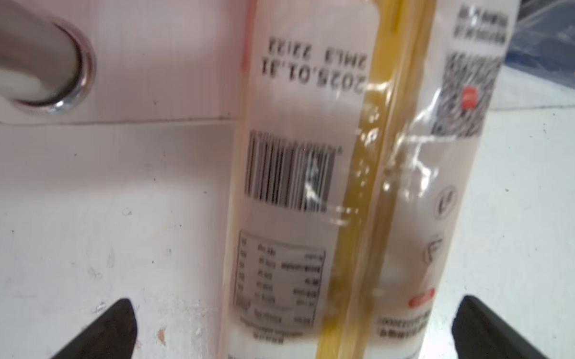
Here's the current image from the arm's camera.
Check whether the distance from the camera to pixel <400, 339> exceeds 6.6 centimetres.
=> yes
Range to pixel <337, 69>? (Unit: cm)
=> Roughly 7.8 centimetres.
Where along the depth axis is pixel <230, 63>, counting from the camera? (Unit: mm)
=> Pixel <230, 63> sits about 112 millimetres away.
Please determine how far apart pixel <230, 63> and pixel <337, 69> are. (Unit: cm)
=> About 4.9 centimetres apart.
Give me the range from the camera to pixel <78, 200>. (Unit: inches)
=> I'd estimate 6.8 inches.
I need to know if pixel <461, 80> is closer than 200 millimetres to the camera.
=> yes
